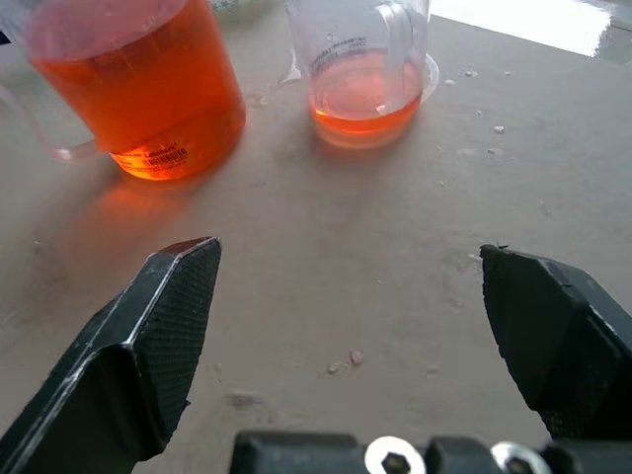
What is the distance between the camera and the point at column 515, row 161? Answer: 18.6 cm
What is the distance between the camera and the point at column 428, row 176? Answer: 18.9 cm
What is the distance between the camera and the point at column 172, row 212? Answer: 19.9 cm
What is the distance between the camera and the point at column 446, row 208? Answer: 17.6 cm
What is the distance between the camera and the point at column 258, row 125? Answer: 22.9 cm
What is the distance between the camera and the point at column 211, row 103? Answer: 19.9 cm
